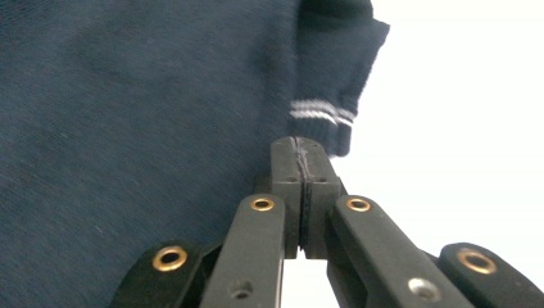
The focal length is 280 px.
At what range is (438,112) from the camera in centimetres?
17.7

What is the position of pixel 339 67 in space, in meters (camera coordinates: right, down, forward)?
(0.038, -0.048, 0.155)

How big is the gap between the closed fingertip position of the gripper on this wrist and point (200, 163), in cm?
3.9

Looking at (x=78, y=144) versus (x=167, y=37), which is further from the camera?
(x=167, y=37)

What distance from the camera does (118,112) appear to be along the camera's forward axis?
0.124 meters

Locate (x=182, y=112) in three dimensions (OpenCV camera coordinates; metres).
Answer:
(-0.041, -0.019, 0.128)

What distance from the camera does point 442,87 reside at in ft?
0.621

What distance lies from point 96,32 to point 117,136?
7.6 centimetres

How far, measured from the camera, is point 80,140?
0.368 feet

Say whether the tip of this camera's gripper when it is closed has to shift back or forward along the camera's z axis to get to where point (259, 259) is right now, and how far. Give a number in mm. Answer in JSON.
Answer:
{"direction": "back", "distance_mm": 58}

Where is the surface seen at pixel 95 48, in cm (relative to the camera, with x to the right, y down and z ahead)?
(-9.3, -5.6, 14.6)

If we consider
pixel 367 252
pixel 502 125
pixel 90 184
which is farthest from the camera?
pixel 502 125

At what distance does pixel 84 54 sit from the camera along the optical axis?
0.464 ft

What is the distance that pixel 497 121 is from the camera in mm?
182

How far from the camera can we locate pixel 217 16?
166 millimetres

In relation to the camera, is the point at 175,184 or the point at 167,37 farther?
the point at 167,37

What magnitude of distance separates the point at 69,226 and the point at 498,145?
0.738ft

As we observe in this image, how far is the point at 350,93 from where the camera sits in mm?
150

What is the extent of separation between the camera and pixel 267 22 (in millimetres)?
160

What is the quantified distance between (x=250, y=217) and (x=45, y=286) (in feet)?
0.242

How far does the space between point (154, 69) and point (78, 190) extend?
2.75 inches

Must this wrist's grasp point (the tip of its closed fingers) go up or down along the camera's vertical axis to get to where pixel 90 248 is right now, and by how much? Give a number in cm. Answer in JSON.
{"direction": "down", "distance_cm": 2.5}

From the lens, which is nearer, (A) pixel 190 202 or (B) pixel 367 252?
(B) pixel 367 252

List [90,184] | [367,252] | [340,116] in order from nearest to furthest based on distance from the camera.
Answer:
[367,252], [90,184], [340,116]

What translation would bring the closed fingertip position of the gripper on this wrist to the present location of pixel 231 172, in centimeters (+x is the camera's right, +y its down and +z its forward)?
(-2.6, 0.1, 0.5)

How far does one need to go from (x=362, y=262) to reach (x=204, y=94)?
10.6cm

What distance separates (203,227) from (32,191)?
6.1cm
